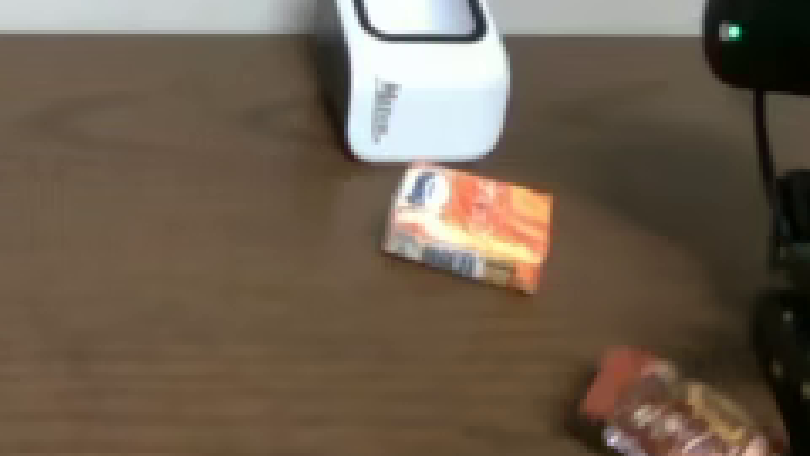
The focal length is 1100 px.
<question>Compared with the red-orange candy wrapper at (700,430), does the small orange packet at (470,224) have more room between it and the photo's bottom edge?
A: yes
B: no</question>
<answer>A</answer>
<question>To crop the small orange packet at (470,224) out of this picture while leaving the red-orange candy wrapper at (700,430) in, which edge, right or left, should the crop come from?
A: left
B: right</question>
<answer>A</answer>
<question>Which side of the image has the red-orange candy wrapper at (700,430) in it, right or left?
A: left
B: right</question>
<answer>B</answer>
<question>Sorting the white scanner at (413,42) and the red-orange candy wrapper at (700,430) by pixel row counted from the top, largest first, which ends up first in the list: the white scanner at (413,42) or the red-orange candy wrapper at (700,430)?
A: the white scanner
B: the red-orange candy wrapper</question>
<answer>B</answer>
